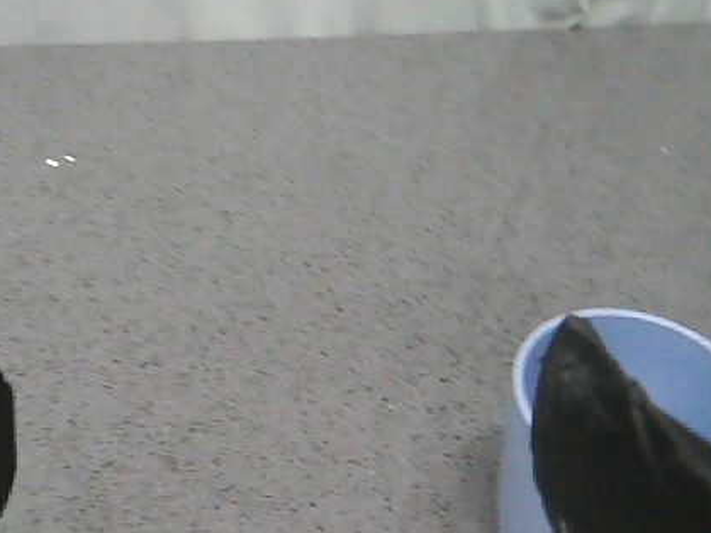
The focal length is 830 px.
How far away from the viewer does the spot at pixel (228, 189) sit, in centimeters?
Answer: 53.3
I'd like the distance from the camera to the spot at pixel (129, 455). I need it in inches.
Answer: 14.9
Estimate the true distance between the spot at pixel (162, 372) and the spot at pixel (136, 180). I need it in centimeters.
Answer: 17.0
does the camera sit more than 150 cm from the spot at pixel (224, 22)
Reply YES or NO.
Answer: NO
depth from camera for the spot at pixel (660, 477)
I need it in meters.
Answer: 0.085
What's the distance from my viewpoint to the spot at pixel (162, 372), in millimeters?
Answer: 416
